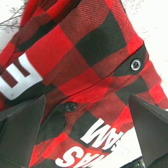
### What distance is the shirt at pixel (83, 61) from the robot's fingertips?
Around 0.039 metres, I'd say.

